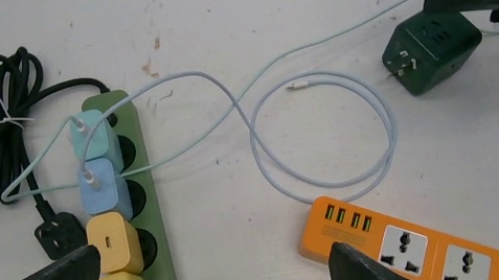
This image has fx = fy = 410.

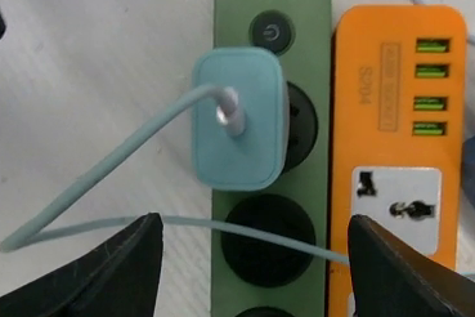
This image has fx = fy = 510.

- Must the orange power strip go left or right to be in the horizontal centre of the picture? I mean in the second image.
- left
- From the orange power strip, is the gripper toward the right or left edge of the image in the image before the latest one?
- left
